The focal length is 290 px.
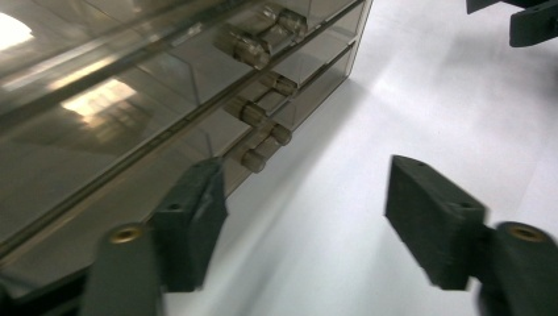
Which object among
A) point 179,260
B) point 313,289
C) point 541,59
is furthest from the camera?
point 541,59

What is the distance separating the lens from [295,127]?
0.637ft

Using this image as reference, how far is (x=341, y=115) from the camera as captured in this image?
0.211m

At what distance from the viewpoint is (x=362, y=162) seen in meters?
0.187

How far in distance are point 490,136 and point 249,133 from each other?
187 millimetres

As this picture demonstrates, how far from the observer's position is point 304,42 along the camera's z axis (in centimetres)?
14.8

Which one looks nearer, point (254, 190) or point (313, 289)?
point (313, 289)

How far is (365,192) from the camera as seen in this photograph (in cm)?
17.3

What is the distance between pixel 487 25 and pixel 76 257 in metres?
0.415

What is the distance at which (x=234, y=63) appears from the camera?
0.369ft

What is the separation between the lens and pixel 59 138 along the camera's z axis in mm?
68

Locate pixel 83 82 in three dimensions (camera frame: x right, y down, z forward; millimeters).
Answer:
(-47, -18, 69)

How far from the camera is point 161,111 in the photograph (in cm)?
9.4

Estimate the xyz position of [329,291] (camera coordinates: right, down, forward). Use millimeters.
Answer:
(24, 65, 138)

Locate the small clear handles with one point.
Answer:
(254, 112)

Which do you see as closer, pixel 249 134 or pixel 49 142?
pixel 49 142

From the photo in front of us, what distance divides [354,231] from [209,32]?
0.401 feet

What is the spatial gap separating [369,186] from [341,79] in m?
0.094
